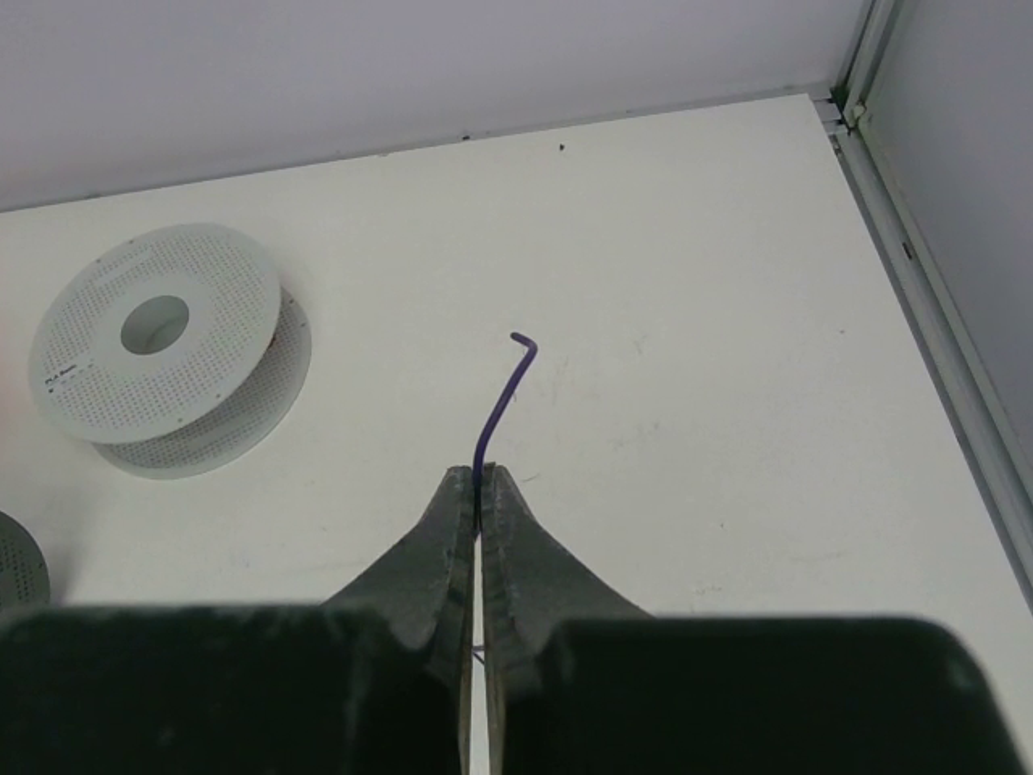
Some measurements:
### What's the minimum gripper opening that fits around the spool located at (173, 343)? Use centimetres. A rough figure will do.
roughly 18cm

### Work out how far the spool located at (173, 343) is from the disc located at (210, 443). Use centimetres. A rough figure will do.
Somewhere around 8cm.

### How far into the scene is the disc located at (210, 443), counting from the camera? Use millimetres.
Somewhere near 537mm.

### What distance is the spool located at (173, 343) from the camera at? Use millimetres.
The depth is 536mm.

